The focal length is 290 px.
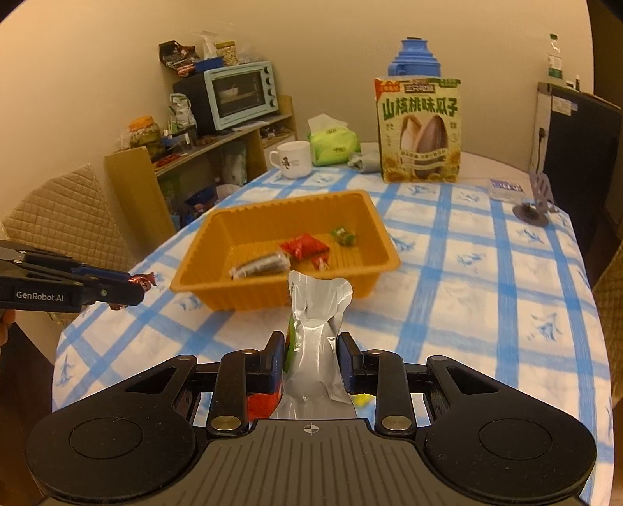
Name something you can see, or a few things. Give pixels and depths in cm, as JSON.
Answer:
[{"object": "silver pouch", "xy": [317, 331], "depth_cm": 13.4}, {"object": "blue-checked tablecloth", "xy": [467, 273], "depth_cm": 37.4}]

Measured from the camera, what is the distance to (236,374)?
77 millimetres

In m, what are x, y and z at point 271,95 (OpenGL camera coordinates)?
(-0.205, 0.913, -1.323)

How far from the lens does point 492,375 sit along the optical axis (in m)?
0.249

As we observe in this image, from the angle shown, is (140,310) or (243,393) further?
(140,310)

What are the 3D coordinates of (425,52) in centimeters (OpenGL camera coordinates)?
(27.6, 52.4, -51.8)

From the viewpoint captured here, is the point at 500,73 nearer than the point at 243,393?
No

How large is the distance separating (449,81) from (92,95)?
1306 millimetres

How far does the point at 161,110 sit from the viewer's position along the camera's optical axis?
111.7 centimetres

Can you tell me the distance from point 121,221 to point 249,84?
2.950 feet

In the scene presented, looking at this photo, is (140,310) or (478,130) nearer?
(140,310)

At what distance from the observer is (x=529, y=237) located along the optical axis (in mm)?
419

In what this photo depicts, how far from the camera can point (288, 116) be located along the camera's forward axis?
4.575 ft

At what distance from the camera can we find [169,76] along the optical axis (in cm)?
108.6

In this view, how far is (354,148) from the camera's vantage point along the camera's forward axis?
29.70 inches

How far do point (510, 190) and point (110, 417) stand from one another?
692mm

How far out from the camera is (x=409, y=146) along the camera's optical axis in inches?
22.53

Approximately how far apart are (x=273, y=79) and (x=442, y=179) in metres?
1.189
